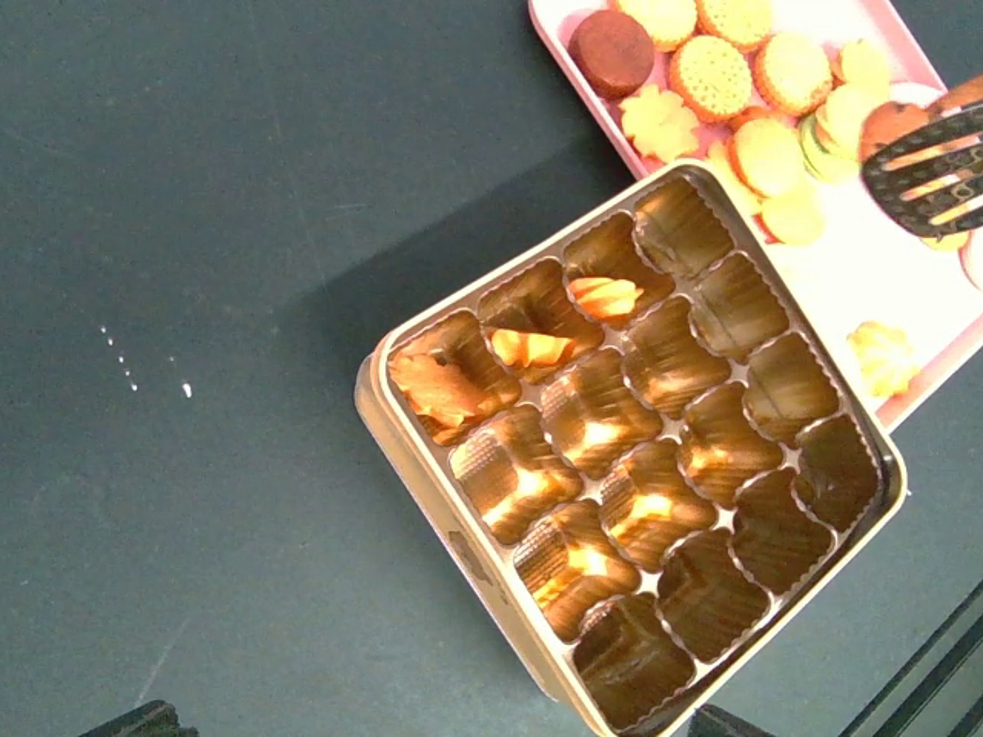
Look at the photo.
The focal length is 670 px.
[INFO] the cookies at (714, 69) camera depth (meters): 0.36
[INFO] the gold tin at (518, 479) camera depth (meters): 0.28
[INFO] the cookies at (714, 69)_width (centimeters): 5
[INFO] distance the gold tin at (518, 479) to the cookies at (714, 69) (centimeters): 25
